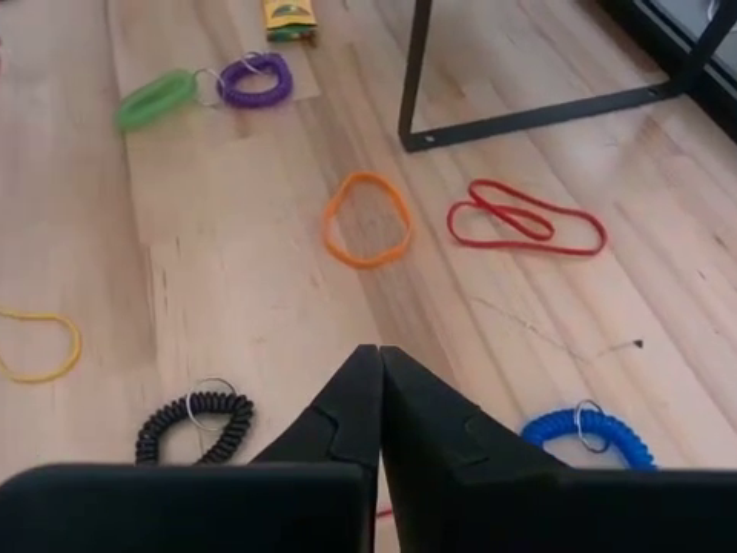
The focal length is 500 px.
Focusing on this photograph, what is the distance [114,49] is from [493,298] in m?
0.33

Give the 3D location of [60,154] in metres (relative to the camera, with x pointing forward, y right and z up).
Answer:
(0.304, -0.197, 0.078)

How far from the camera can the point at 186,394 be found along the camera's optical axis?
0.23m

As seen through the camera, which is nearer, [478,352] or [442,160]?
[478,352]

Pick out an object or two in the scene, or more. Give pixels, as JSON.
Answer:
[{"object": "orange band", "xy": [369, 218]}, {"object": "black coil band", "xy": [197, 423]}]

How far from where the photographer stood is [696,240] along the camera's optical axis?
0.30 meters

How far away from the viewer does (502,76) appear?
36.7 cm

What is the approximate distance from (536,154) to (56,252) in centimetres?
29.9

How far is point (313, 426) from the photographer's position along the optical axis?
0.07m

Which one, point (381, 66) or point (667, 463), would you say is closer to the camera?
point (667, 463)

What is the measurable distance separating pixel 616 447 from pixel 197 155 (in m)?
0.28

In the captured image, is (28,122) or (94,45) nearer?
(28,122)

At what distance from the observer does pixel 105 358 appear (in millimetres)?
238

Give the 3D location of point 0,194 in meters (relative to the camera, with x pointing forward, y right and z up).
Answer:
(0.285, -0.223, 0.050)

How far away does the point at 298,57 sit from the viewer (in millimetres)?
364

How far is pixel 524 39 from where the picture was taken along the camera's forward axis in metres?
0.39

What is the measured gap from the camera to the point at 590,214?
306 mm

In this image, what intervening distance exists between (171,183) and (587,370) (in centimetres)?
25.7
